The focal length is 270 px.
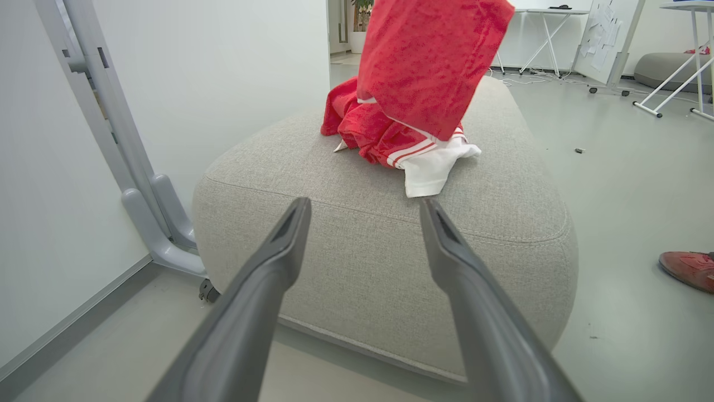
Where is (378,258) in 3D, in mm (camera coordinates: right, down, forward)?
(23, 73, 306)

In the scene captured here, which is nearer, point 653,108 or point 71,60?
point 71,60

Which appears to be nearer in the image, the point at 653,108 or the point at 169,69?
the point at 169,69

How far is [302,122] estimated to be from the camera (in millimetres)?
490

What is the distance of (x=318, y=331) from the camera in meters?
0.399

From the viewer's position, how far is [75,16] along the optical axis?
0.401 meters

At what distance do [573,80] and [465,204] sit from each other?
13.965ft

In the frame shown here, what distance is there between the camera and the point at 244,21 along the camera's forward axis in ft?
2.380

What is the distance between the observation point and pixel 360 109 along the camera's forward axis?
33.6 cm

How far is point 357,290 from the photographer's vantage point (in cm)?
32.7

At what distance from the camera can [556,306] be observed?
0.277 meters

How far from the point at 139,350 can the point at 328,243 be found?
44.7 cm

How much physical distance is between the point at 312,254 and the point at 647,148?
73.37 inches

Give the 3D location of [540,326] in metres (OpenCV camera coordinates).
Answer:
(0.192, 0.140, 0.281)

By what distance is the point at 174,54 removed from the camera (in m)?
0.565

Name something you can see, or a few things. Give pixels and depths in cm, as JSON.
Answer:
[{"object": "seat", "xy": [268, 162], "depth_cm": 38.9}]

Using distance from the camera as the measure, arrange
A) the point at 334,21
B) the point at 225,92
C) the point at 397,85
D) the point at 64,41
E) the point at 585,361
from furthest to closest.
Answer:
the point at 334,21 → the point at 225,92 → the point at 585,361 → the point at 64,41 → the point at 397,85

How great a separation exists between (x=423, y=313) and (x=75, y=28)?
0.670 metres
